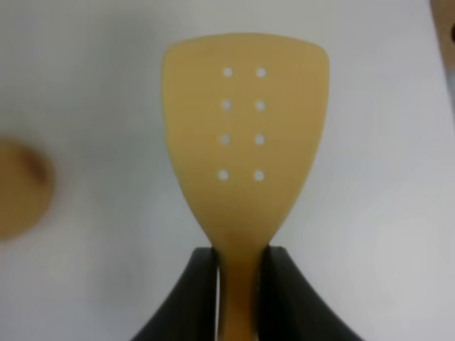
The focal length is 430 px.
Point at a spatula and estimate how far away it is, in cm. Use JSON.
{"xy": [245, 136], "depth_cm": 11.5}
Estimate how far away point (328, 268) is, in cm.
26.6
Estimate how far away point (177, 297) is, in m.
0.090
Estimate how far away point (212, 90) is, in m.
0.116
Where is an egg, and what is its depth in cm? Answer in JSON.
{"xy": [21, 186], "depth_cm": 22.7}
